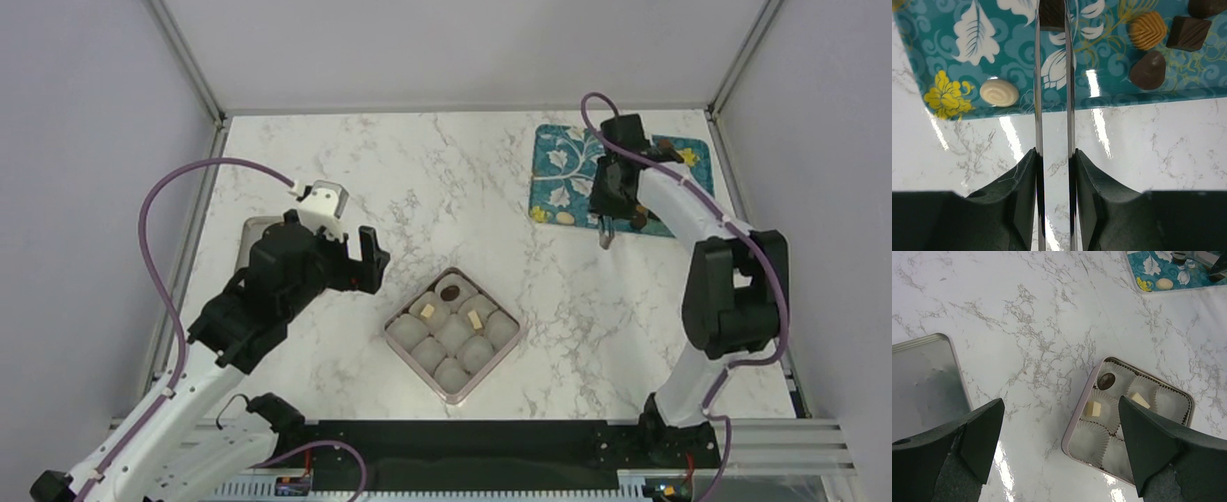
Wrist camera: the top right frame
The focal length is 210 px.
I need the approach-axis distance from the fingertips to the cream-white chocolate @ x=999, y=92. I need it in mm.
77 millimeters along the approach axis.
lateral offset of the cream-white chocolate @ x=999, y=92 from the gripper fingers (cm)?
Maybe 5.7 centimeters to the left.
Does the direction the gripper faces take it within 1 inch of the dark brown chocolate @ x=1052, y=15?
No.
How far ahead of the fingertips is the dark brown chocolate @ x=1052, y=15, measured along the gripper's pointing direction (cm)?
8.2 centimeters or so.
